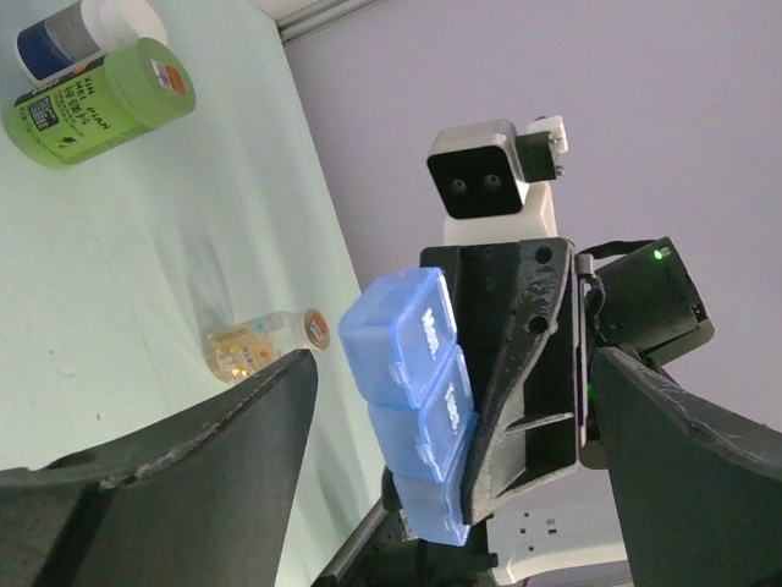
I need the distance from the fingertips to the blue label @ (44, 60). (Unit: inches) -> ~15.3 in
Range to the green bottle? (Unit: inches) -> ~12.5 in
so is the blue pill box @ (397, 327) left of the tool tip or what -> yep
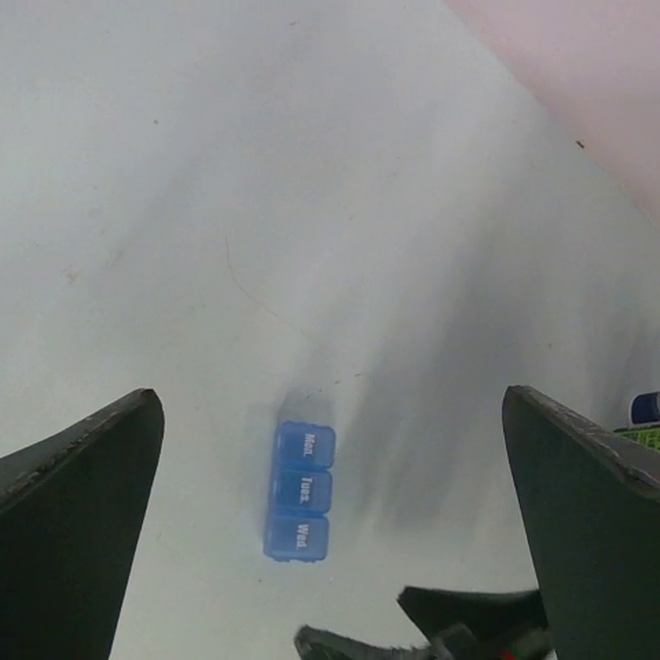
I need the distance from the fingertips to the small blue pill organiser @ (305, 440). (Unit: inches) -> ~9.5 in
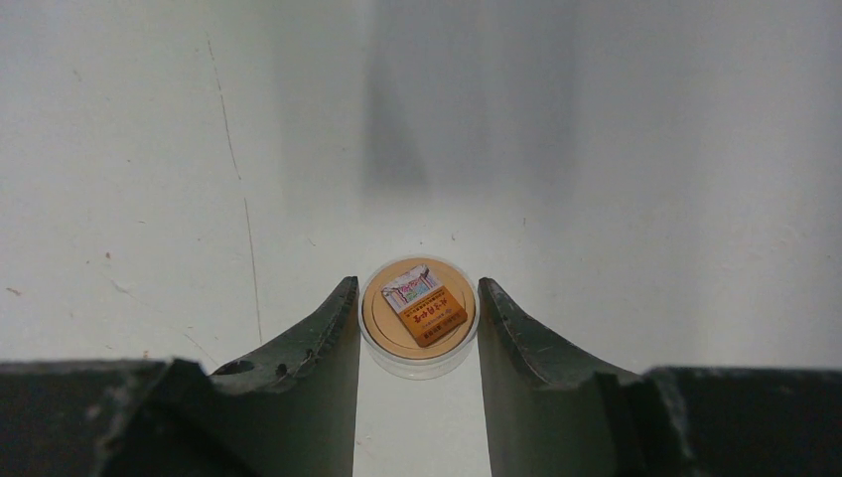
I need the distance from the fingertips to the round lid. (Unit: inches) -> ~1.0 in
